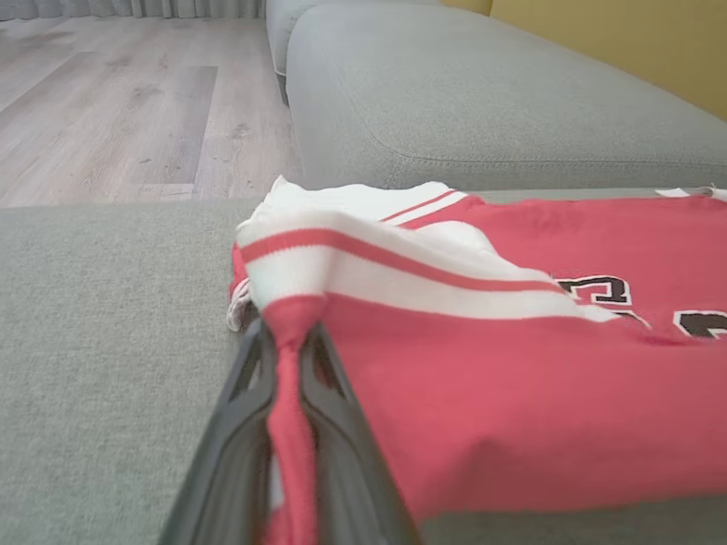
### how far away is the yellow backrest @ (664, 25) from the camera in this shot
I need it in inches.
It's about 34.3 inches away.

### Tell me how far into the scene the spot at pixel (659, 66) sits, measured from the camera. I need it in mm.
881 millimeters.

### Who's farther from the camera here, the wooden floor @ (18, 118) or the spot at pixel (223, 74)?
That would be the spot at pixel (223, 74).

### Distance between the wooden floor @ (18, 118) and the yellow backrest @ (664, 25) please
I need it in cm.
Around 171.3 centimeters, point to point.

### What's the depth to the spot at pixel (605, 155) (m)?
I'd estimate 0.567 meters.

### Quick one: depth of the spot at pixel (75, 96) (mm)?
Somewhere near 1536 millimeters.

